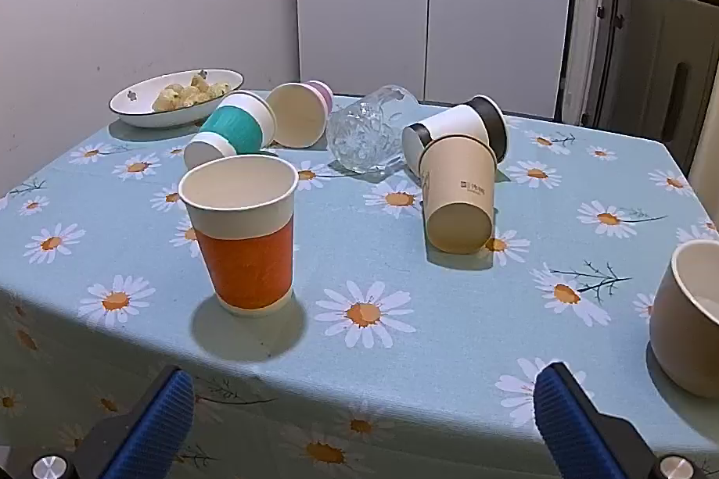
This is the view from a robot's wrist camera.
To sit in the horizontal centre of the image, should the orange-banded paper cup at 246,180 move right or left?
right
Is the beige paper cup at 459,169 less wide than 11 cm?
yes
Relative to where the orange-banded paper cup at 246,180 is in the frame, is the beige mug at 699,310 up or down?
down
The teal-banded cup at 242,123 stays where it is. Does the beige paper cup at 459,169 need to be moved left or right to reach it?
left
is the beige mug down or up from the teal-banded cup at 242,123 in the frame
down
